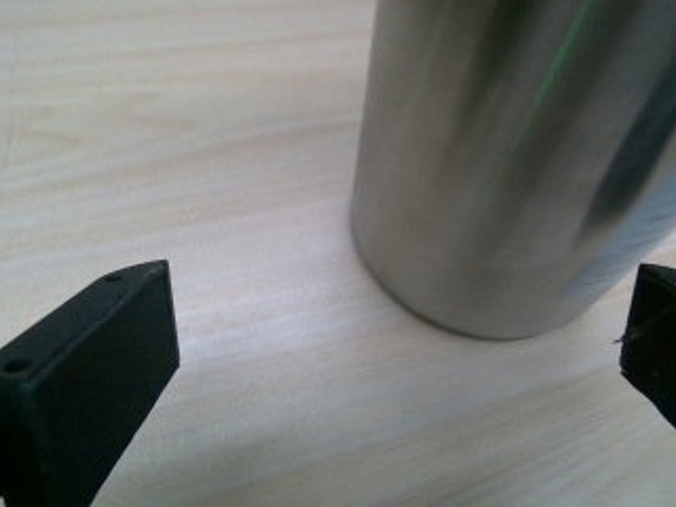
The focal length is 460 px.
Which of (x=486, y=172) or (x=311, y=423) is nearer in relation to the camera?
(x=486, y=172)

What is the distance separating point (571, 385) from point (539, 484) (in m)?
0.03

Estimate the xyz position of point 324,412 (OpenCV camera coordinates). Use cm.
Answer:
(-0.4, 4.4, 12.7)

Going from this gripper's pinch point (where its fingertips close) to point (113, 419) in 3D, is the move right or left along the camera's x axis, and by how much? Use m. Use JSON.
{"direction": "left", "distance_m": 0.049}

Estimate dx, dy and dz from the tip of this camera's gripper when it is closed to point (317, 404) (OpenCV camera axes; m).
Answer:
(-0.020, 0.034, 0.015)

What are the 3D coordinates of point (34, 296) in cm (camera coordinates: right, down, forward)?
(-9.1, 1.3, 14.1)

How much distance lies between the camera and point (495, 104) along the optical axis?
0.08 metres

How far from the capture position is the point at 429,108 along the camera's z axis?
0.301ft

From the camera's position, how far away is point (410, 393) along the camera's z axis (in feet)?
0.43

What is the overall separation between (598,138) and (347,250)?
0.298 feet

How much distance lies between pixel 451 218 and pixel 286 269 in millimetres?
64

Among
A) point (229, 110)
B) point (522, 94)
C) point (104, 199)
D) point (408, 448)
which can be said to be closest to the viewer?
point (522, 94)

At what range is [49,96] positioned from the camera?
189 mm

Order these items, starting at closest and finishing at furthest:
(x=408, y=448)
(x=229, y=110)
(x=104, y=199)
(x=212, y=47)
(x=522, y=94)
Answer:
1. (x=522, y=94)
2. (x=408, y=448)
3. (x=104, y=199)
4. (x=229, y=110)
5. (x=212, y=47)

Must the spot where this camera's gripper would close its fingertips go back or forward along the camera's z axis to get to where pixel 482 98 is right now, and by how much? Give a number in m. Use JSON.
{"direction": "back", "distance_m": 0.031}

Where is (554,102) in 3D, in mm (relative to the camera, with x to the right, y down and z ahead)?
(37, -26, 76)

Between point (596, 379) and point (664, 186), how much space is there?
0.227 ft

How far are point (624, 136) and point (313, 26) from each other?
0.19 metres

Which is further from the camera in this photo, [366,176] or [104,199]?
[104,199]

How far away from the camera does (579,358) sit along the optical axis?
136mm

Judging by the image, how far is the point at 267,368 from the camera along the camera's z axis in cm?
13.3

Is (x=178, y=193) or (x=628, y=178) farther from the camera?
(x=178, y=193)

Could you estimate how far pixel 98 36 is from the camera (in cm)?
21.3

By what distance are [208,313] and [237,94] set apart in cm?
10.2

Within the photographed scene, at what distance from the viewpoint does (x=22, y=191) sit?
0.16 meters

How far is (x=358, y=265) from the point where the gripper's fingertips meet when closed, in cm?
4.1

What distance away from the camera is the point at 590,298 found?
13.2 cm
